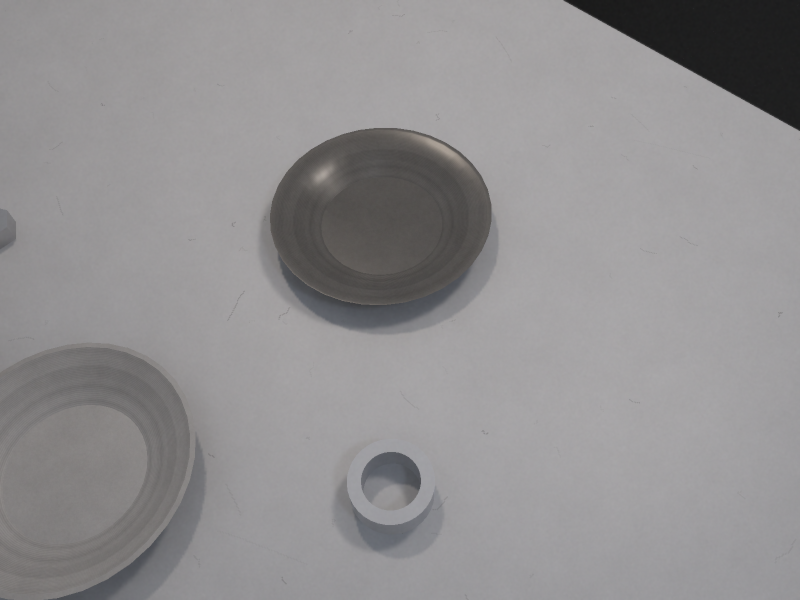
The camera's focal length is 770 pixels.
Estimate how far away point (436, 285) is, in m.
0.475
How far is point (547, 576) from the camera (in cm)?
40.3
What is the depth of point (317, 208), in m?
0.524
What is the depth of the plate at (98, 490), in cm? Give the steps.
Actual span ≈ 13.7 cm
Endpoints: (98, 343), (98, 582)
Span in pixels = 582 − 343 = 239 px
Depth = focal length × actual span ÷ span in pixels = 770 × 13.7 ÷ 239 = 44.1 cm
